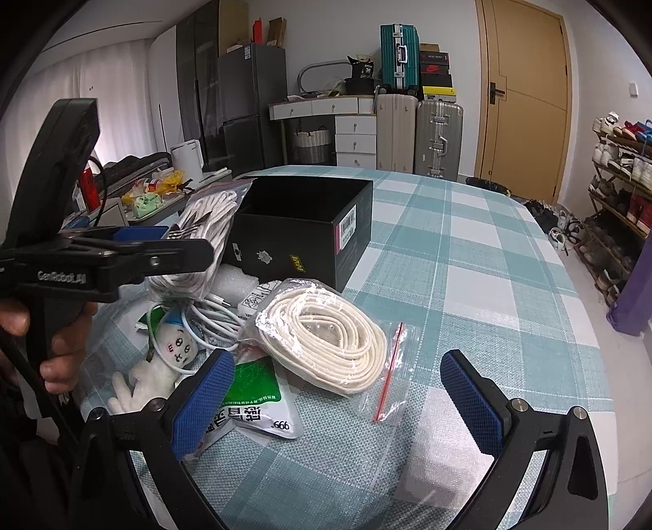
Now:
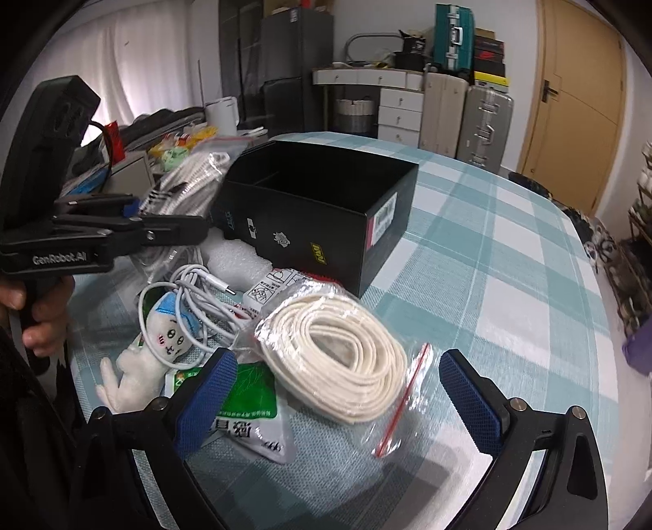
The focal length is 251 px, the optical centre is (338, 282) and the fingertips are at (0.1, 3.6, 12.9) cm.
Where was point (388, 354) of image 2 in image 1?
[368, 332]
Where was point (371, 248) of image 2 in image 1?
[341, 252]
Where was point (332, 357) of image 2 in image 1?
[322, 339]
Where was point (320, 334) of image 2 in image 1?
[308, 322]
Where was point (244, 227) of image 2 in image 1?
[230, 251]
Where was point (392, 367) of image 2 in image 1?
[373, 342]
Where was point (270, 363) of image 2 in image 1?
[270, 349]
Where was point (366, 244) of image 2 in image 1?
[335, 248]
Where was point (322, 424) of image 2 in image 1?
[322, 401]
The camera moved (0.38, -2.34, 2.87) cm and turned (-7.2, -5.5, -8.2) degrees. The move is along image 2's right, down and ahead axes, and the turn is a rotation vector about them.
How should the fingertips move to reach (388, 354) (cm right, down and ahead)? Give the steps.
Match in image 1: (368, 332)
Lens distortion: small
Corrected for the turn = (368, 332) rotated by (7.2, 5.5, 8.2) degrees = (387, 306)
Parallax in y = 306 - 354 = -48 px
Pixels from centre = 306 - 282 = 24 px
Depth = (focal length * move down - pixels from centre * move ahead) / parallax = (251 * (-2.34) - 24 * 2.87) / (-48) = (-587.34 - 68.88) / (-48) = -656.22 / (-48) = 13.7 cm
Right of the camera ≈ 2.9 cm
Down from the camera ≈ 4.1 cm
Offset = (right, down, depth) - fingertips = (2.9, 4.1, 13.7) - (0.1, 3.6, 12.9) = (2.8, 0.5, 0.8) cm
Between the fingers? maybe
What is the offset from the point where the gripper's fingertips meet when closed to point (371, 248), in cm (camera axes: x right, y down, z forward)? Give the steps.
Match in image 1: (341, 252)
Lens distortion: small
Corrected for the turn = (341, 252) rotated by (7.2, 5.5, 8.2) degrees = (372, 222)
Parallax in y = 222 - 248 = -26 px
Pixels from centre = 222 - 282 = -60 px
Depth = (focal length * move down - pixels from centre * move ahead) / parallax = (251 * (-2.34) - (-60) * 2.87) / (-26) = (-587.34 - (-172.2)) / (-26) = -415.14 / (-26) = 16.0 cm
Right of the camera = (x - centre x) * depth / focal length = (371 - 338) * 16.0 / 251 = 2.1 cm
Down from the camera = (y - centre y) * depth / focal length = (248 - 282) * 16.0 / 251 = -2.2 cm
Offset = (right, down, depth) - fingertips = (2.1, -2.2, 16.0) - (0.1, 3.6, 12.9) = (2.0, -5.8, 3.1) cm
Between the fingers? no
